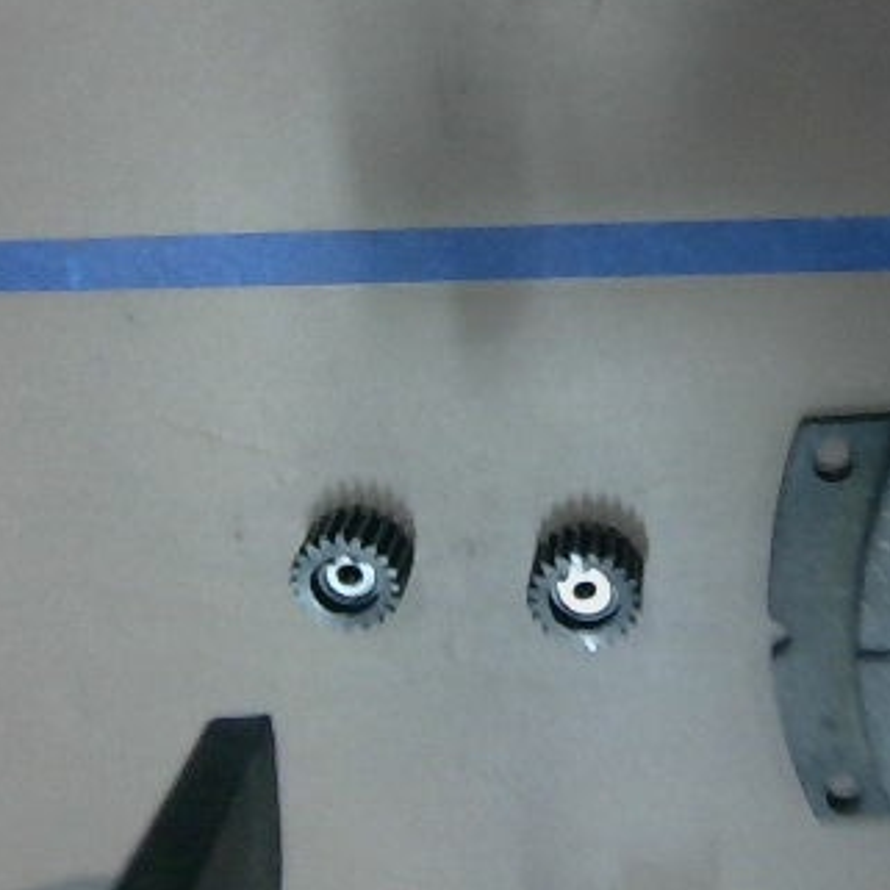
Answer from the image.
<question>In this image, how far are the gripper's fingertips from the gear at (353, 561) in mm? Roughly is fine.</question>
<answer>92 millimetres</answer>
